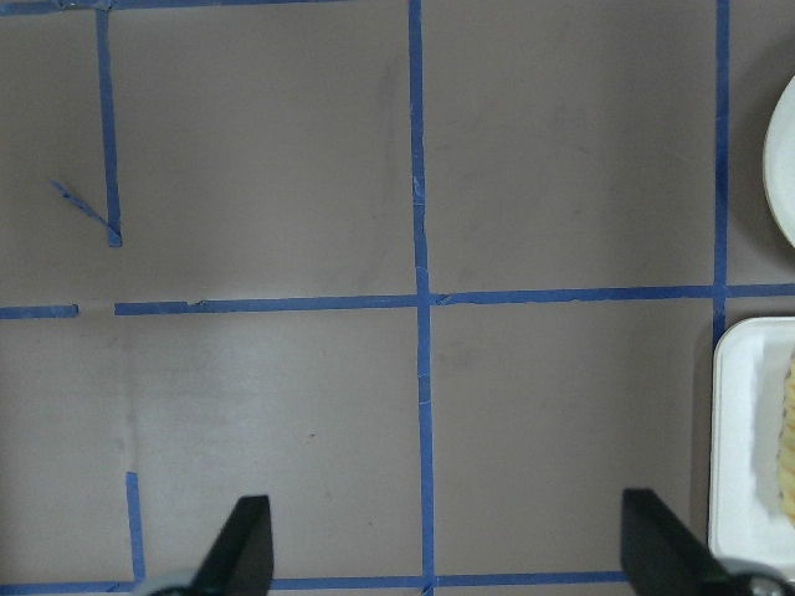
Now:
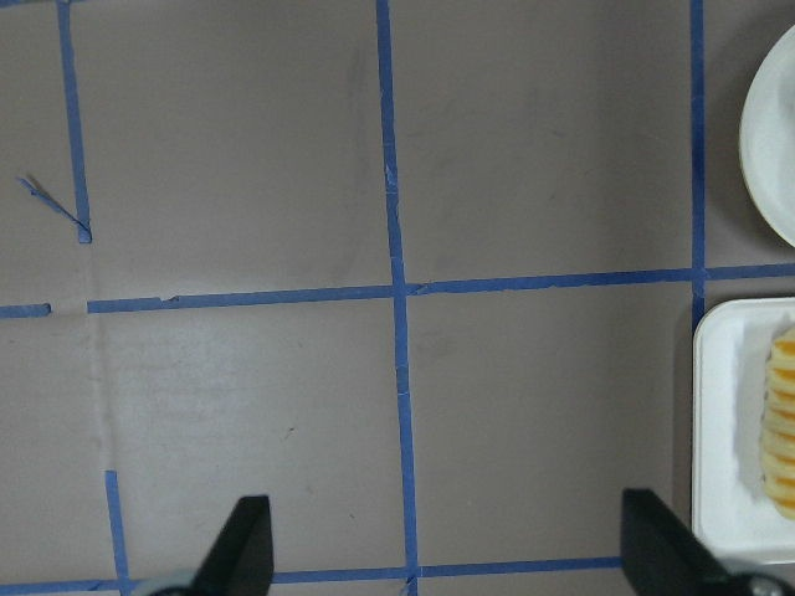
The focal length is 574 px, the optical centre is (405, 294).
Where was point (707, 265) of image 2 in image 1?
[728, 282]
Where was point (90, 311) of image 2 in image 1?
[117, 313]
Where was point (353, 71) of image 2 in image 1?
[384, 84]
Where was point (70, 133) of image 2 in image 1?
[104, 137]
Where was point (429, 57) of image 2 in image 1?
[459, 72]
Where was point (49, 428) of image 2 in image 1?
[72, 429]
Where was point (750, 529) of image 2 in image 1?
[766, 546]
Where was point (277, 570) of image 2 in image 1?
[295, 575]
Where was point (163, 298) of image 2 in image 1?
[190, 302]
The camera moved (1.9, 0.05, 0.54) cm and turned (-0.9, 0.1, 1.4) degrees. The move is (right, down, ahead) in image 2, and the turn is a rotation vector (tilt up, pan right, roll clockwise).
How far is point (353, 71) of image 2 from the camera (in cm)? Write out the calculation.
Same point in image 1: (384, 84)
Lens distortion: small
Without the rotation = (384, 84) rotated by (0.9, -0.1, -1.4) degrees = (378, 74)
Disparity in x = 378 - 353 = 25 px
Pixels from centre = 378 - 405 = -27 px
Depth = (focal length · move right - pixels from centre · move ahead) / disparity = (574 · 1.9 - (-27) · 0.54) / 25 = (1090.6 - (-14.58)) / 25 = 1105.18 / 25 = 44.2 cm
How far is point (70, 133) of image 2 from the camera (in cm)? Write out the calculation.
Same point in image 1: (104, 137)
Lens distortion: small
Without the rotation = (104, 137) rotated by (0.9, -0.1, -1.4) degrees = (98, 135)
Disparity in x = 98 - 70 = 28 px
Pixels from centre = 98 - 405 = -307 px
Depth = (focal length · move right - pixels from centre · move ahead) / disparity = (574 · 1.9 - (-307) · 0.54) / 28 = (1090.6 - (-165.78)) / 28 = 1256.38 / 28 = 44.9 cm
